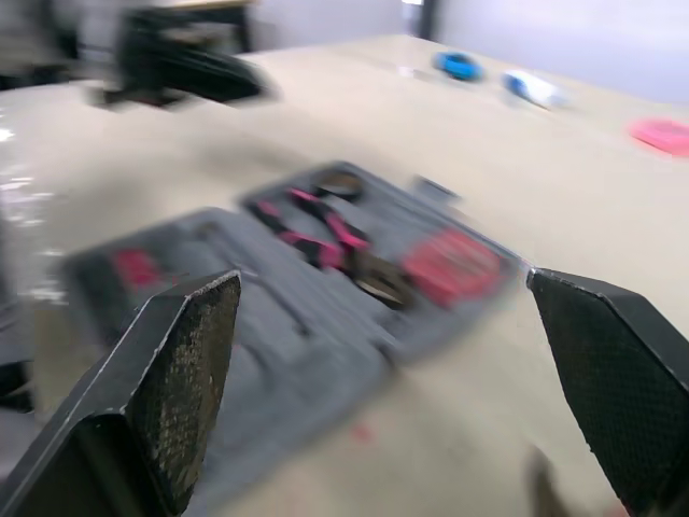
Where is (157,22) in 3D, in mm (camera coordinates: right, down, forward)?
(-120, -149, 271)

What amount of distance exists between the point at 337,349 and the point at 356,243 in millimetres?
88

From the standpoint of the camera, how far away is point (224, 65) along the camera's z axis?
0.895 ft

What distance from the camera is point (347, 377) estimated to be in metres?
0.212

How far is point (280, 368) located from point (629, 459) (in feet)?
0.563

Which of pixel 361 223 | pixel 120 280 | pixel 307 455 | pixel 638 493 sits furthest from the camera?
pixel 361 223

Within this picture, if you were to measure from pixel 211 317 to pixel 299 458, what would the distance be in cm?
13.1

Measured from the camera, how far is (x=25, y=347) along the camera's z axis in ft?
0.789

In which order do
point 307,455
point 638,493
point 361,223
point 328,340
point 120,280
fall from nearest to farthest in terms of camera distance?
1. point 638,493
2. point 307,455
3. point 328,340
4. point 120,280
5. point 361,223

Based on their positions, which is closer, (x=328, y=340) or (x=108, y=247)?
(x=328, y=340)

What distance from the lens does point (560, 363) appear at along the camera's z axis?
88 mm

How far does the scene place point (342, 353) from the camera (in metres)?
0.222

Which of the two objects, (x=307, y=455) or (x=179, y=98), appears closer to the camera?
(x=307, y=455)

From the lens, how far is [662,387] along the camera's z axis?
59 millimetres

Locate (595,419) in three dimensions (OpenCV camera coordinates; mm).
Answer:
(45, 29, 74)

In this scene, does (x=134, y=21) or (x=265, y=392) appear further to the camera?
(x=134, y=21)

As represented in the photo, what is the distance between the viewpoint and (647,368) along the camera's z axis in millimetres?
62

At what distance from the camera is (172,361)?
6.5cm

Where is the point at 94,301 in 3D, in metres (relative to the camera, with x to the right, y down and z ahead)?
(-0.150, 0.028, 0.252)

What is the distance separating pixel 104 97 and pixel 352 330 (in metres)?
0.259

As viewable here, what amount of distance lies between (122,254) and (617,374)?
0.952 ft

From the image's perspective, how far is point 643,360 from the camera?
2.47 inches

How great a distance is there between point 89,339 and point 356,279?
6.06 inches
